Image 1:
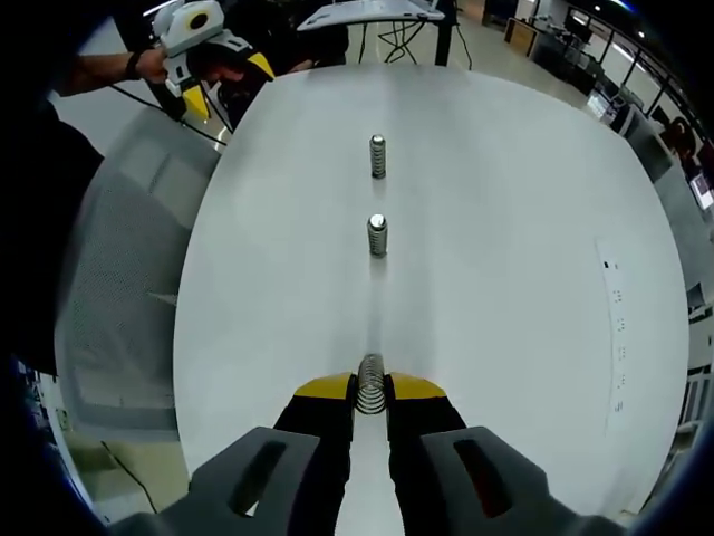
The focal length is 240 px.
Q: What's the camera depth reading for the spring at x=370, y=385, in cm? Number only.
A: 11.2
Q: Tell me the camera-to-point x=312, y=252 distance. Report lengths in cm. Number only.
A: 23.3
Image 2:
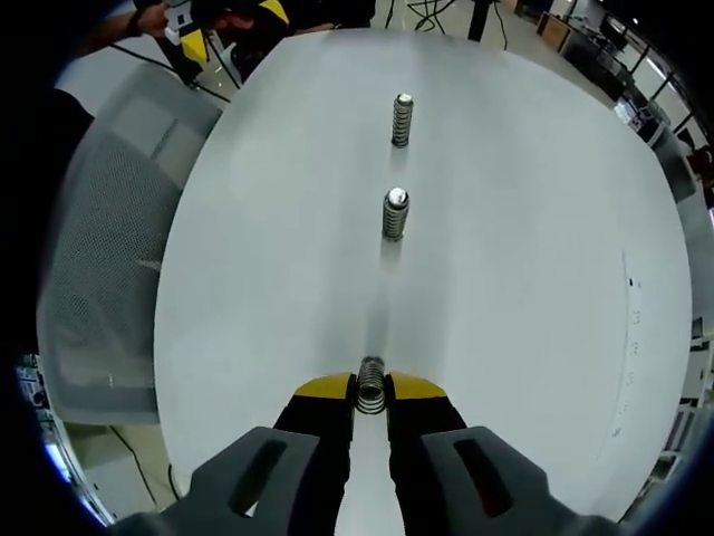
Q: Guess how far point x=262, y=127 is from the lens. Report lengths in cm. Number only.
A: 21.9
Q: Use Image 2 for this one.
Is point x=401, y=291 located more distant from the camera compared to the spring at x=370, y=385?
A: yep
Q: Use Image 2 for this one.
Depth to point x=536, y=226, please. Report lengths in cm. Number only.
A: 18.1
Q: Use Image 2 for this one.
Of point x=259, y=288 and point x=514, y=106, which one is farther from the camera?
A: point x=514, y=106
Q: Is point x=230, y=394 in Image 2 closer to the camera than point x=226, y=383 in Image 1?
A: yep
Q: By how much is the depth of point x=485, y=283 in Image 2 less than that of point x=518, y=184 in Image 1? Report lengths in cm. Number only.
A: 7.7
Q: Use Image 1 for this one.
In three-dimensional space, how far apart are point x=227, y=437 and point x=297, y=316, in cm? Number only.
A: 16.4
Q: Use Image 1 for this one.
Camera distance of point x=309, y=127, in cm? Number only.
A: 29.7
